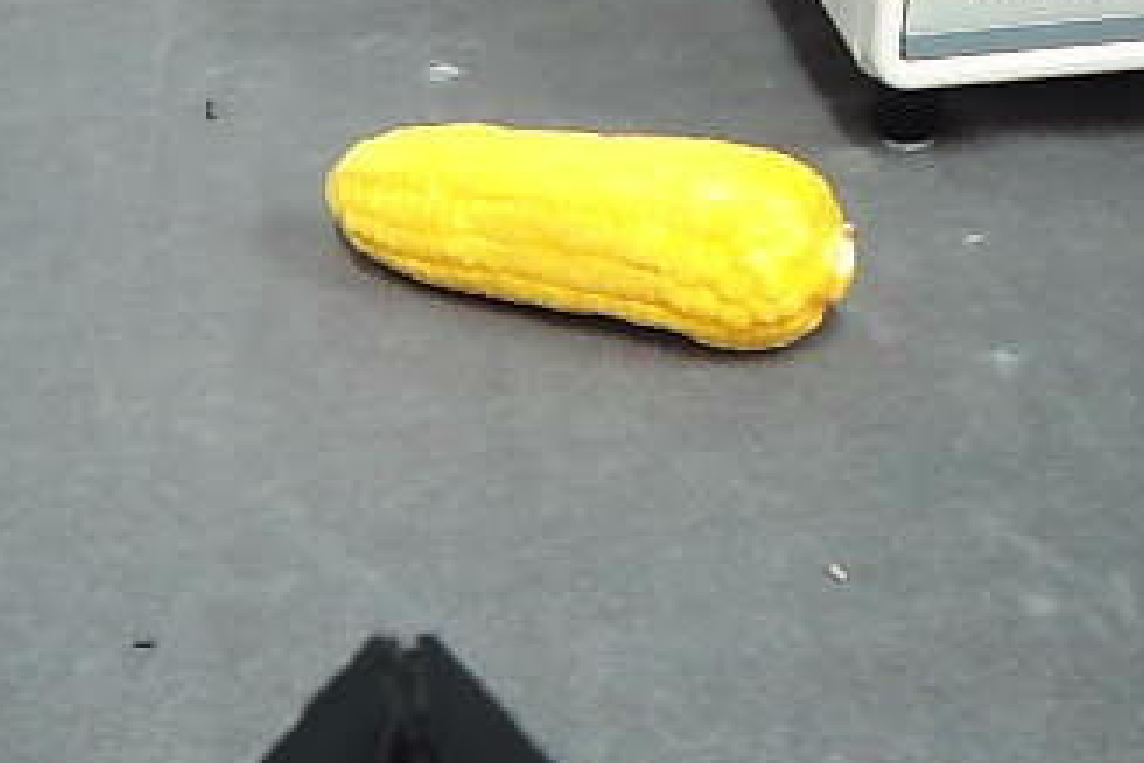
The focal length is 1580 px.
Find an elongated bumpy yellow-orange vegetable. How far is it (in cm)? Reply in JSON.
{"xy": [718, 243], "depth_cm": 34.3}
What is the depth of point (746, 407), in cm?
34.6
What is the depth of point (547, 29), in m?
0.530
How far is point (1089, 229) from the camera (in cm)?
39.6
